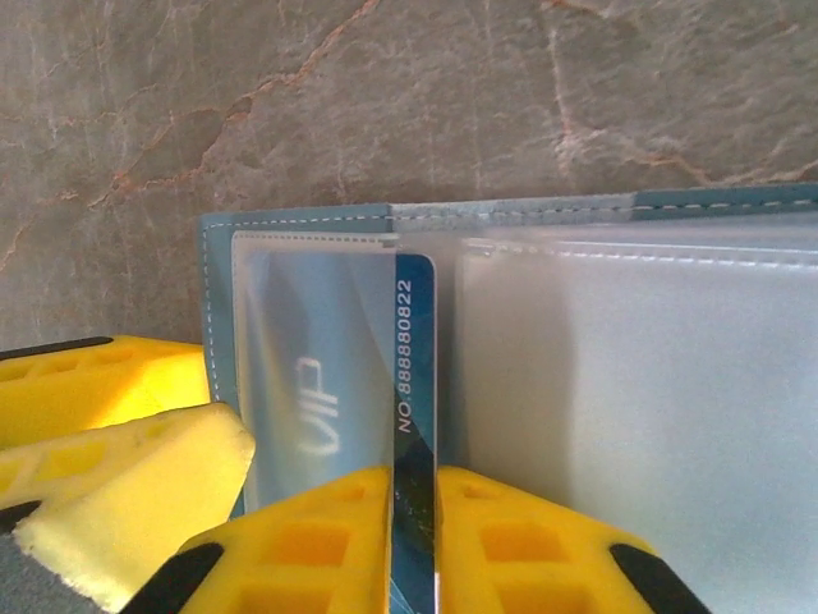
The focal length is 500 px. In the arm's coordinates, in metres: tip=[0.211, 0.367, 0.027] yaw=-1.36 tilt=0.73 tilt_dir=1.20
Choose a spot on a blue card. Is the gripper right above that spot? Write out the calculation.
Blue card: pixel (414, 346)
Where the gripper would land: (416, 490)
Error right in the image ≈ 0.002 m
Error up in the image ≈ 0.029 m
Image right, in the arm's axes = (cos(yaw), sin(yaw)) = (cos(-1.36), sin(-1.36)) = (0.209, -0.978)
Image up, in the arm's axes = (-sin(yaw), cos(yaw)) = (0.978, 0.209)
Move = error right × image right + error up × image up = 0.002 × (0.209, -0.978) + 0.029 × (0.978, 0.209) = (0.029, 0.004) m
New position = tip + move = (0.211, 0.367) + (0.029, 0.004) = (0.240, 0.371) m
Distance to move = √(0.029² + 0.004²) = 0.029 m
Lined up (within 0.02 m)? 0.029 ≥ 0.02, so no
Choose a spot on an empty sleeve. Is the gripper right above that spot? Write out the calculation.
Empty sleeve: pixel (614, 385)
Where the gripper would land: (416, 490)
Error right in the image ≈ 0.034 m
Error up in the image ≈ 0.024 m
Image right, in the arm's axes = (cos(yaw), sin(yaw)) = (cos(-1.36), sin(-1.36)) = (0.209, -0.978)
Image up, in the arm's axes = (-sin(yaw), cos(yaw)) = (0.978, 0.209)
Move = error right × image right + error up × image up = 0.034 × (0.209, -0.978) + 0.024 × (0.978, 0.209) = (0.031, -0.028) m
New position = tip + move = (0.211, 0.367) + (0.031, -0.028) = (0.242, 0.339) m
Distance to move = √(0.031² + (-0.028)²) = 0.042 m
Lined up (within 0.02 m)? 0.042 ≥ 0.02, so no
